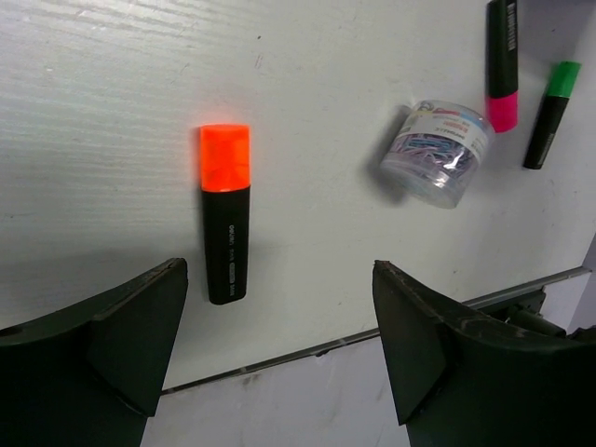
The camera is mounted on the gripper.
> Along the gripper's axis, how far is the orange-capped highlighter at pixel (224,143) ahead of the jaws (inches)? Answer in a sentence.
The gripper's remaining advance to be level with the orange-capped highlighter is 2.6 inches.
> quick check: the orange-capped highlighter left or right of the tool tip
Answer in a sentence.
To reach the orange-capped highlighter, the hand has to go left.
